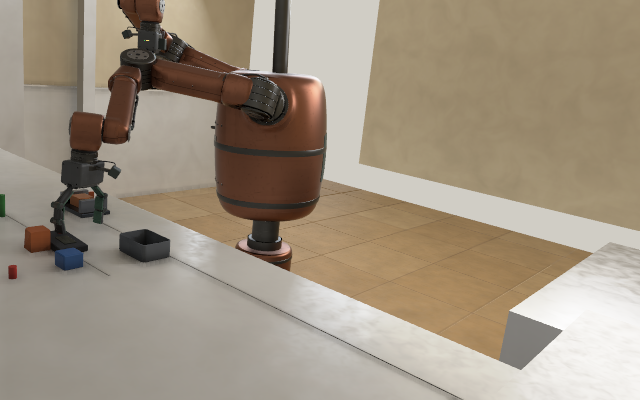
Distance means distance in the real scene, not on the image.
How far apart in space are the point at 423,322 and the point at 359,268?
34.03 inches

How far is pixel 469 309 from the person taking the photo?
11.702 ft

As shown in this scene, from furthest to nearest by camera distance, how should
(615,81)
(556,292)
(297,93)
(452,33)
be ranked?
(452,33) → (615,81) → (297,93) → (556,292)

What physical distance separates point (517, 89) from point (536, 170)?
101.9 cm

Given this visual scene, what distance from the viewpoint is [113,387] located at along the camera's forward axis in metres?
0.842

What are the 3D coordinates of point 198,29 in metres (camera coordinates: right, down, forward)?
(-1.172, -1.645, 5.426)

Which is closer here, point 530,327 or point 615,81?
point 530,327

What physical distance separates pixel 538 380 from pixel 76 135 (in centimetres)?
115.3

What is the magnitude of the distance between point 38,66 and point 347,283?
2928mm

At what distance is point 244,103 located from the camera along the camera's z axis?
1.644 metres

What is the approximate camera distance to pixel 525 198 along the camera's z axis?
274.92 inches

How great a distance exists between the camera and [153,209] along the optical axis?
495.6cm

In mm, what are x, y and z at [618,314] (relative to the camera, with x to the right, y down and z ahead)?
(801, 307, 1509)

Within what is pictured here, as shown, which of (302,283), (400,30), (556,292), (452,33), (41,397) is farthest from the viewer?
(400,30)

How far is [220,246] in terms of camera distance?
59.32 inches

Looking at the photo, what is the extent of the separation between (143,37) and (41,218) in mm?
647

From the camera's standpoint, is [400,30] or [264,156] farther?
[400,30]

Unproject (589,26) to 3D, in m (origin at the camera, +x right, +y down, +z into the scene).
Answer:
(3.021, -1.945, 6.305)

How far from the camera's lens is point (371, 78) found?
823.5 cm

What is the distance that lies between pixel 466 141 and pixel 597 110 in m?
1.616

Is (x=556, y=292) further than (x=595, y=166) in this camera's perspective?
No

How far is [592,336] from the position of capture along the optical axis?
1209 millimetres

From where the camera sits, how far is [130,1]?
70.22 inches
